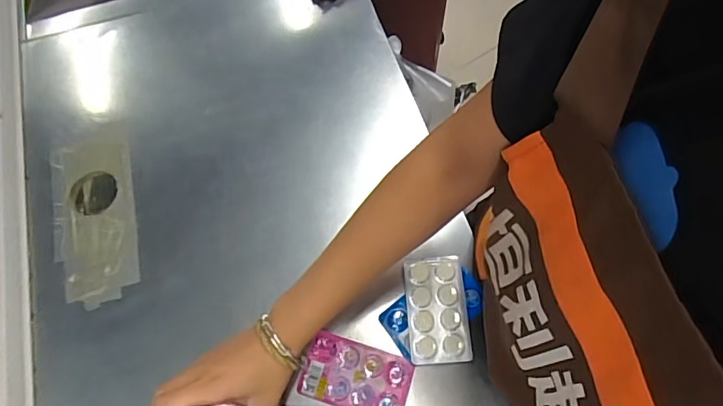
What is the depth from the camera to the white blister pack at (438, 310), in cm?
53.3
